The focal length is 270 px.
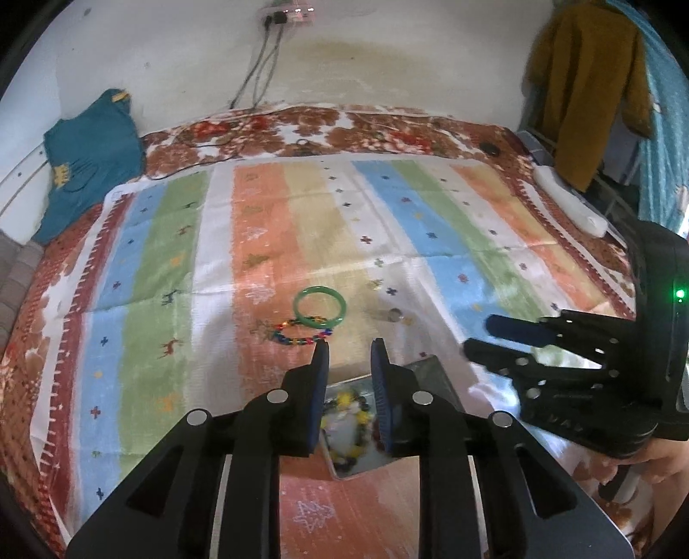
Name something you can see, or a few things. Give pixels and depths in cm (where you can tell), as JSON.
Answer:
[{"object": "beaded bracelet", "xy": [346, 426]}, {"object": "striped cloth", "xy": [172, 258], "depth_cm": 38.2}, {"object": "metal tray", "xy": [424, 370], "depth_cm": 26.0}, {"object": "multicoloured bead bracelet", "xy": [297, 333]}]

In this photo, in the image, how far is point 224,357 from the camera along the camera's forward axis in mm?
294

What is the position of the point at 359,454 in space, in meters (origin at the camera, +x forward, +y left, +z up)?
(0.192, -0.009, -0.145)

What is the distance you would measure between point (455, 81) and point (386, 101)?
0.336 meters

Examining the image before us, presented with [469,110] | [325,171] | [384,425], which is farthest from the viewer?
[469,110]

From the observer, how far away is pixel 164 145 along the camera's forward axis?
0.620 m

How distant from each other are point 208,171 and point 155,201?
0.161m

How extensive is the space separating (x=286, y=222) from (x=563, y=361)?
1.871 feet

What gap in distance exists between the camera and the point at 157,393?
24.3 centimetres

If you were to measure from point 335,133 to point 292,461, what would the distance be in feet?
2.825

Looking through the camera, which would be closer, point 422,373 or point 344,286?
point 422,373

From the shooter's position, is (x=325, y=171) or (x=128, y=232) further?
(x=325, y=171)

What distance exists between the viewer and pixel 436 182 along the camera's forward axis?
0.676 m

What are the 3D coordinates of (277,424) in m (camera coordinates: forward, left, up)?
(0.066, 0.021, -0.040)

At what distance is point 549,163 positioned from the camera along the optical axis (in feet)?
2.791

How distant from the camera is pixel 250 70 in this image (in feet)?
2.119

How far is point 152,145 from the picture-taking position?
61.2 centimetres

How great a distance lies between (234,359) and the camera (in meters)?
0.294
